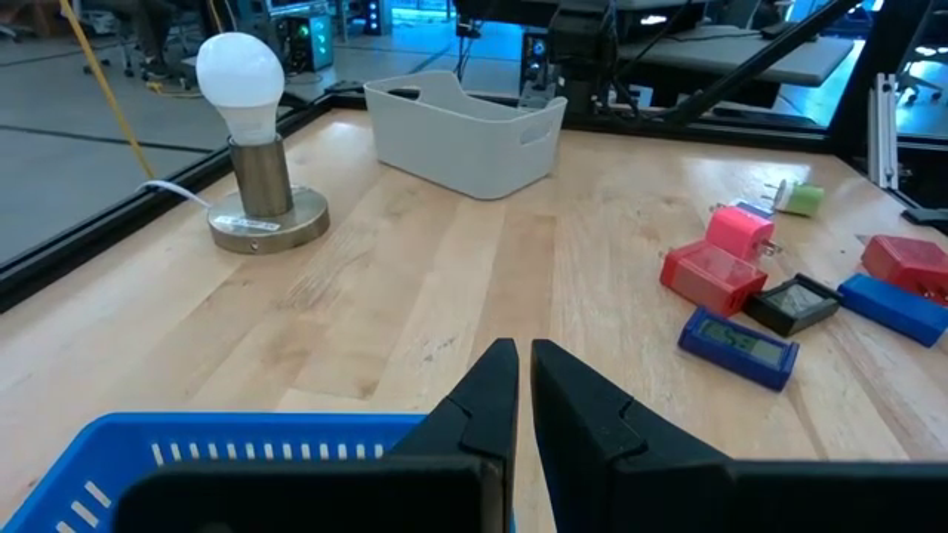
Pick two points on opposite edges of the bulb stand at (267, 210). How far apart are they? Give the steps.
True size ≈ 8.5 cm
Edges: (266, 144), (269, 252)
Size in pixels = √((269 - 266)² + (252 - 144)²) = 108 px
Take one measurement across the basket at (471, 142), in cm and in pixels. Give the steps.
True size ≈ 21.0 cm
Edges: (369, 113), (555, 156)
Size in pixels = √((555 - 369)² + (156 - 113)²) = 191 px
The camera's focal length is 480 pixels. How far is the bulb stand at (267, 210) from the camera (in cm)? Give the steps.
Distance = focal length · true size / size in pixels = 480 · 8.5 / 108 = 37.8 cm
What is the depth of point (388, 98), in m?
0.500
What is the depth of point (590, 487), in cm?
6.7
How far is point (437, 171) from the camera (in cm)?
50.5
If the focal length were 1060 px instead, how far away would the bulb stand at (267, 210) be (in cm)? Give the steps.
Distance = focal length · true size / size in pixels = 1060 · 8.5 / 108 = 83.4 cm
